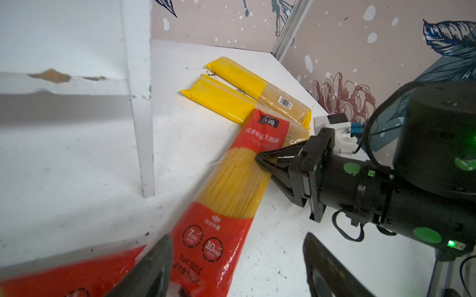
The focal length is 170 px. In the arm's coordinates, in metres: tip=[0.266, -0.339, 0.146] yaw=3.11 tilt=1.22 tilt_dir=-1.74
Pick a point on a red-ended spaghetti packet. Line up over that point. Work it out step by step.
Red-ended spaghetti packet: pixel (209, 233)
Going straight down, the gripper lands at: (200, 268)
Error right in the picture ≈ 0.004 m
Error up in the picture ≈ 0.029 m
Picture right, in the arm's axes = (cos(yaw), sin(yaw)) = (cos(3.11), sin(3.11)) = (-1.000, 0.032)
Picture up, in the arm's axes = (-sin(yaw), cos(yaw)) = (-0.032, -1.000)
Move = error right × picture right + error up × picture up = 0.004 × (-1.000, 0.032) + 0.029 × (-0.032, -1.000) = (-0.005, -0.029) m
Goal = tip + move = (0.266, -0.339) + (-0.005, -0.029) = (0.261, -0.368) m
Distance to move = √((-0.005)² + (-0.029)²) = 0.029 m
Lined up before the move (within 0.02 m)? 0.029 ≥ 0.02, so no
